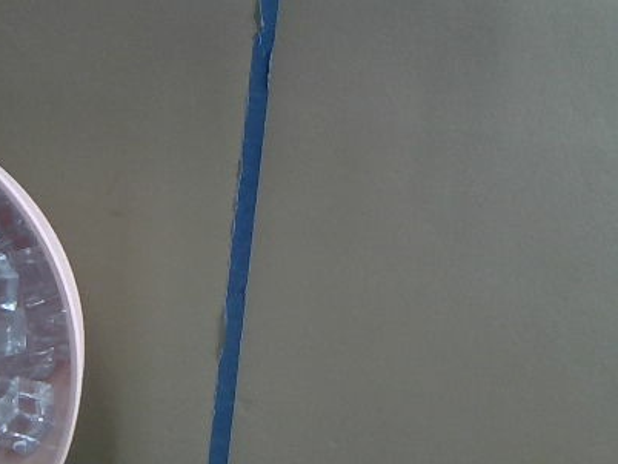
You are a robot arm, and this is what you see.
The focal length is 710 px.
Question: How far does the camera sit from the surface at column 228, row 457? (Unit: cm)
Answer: 36.2cm

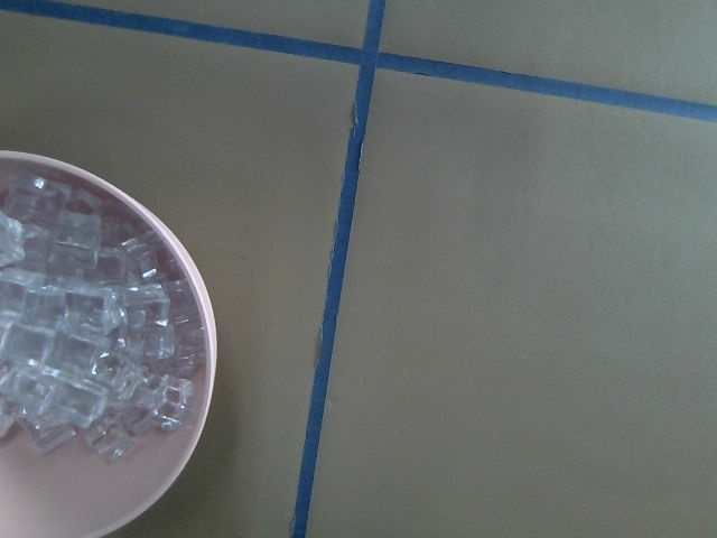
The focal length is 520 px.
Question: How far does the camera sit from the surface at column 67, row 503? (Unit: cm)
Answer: 29.9cm

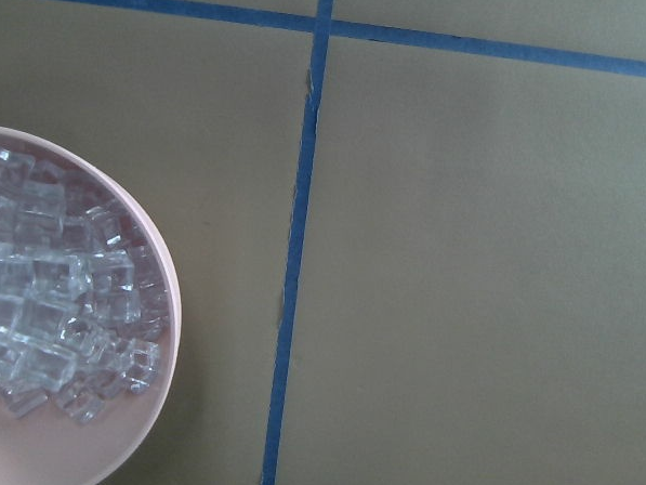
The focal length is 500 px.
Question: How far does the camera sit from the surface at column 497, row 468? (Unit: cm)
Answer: 36.7cm

